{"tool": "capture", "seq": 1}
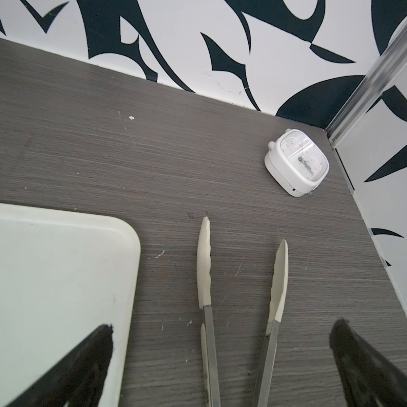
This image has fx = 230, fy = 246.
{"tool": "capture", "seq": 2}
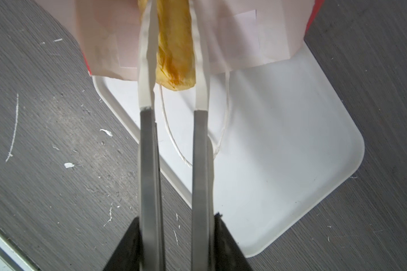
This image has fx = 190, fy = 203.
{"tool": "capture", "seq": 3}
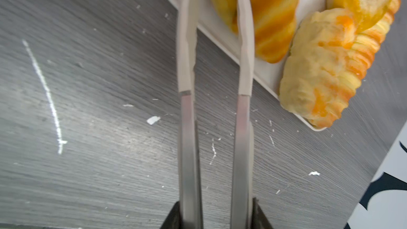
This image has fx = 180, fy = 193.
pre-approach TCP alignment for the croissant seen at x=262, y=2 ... 3.6 centimeters to the right, 9.4 centimeters up
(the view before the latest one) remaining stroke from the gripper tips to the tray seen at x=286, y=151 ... 14.2 centimeters
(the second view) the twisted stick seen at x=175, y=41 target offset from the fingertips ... 0.0 centimeters to the left, 6.7 centimeters up, 11.3 centimeters forward
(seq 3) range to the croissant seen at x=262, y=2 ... 13.3 centimeters
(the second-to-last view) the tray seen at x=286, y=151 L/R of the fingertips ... Right
